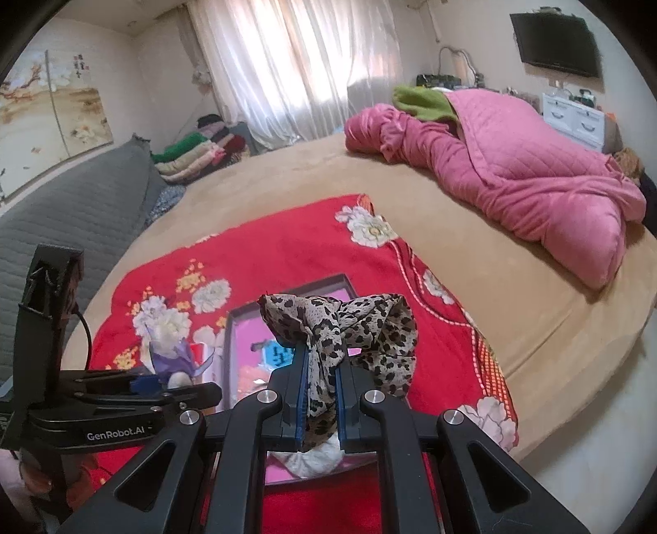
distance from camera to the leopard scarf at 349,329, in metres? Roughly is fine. Around 0.13 metres.
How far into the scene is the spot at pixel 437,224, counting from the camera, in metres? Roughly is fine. It's 0.55 metres away.
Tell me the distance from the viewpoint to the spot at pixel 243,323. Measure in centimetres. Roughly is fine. Looks like 44 centimetres.
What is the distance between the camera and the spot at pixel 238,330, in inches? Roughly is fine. 17 inches or so.
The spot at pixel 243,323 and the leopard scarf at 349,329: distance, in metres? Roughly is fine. I'd say 0.35 metres.
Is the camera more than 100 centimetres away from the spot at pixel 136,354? nope
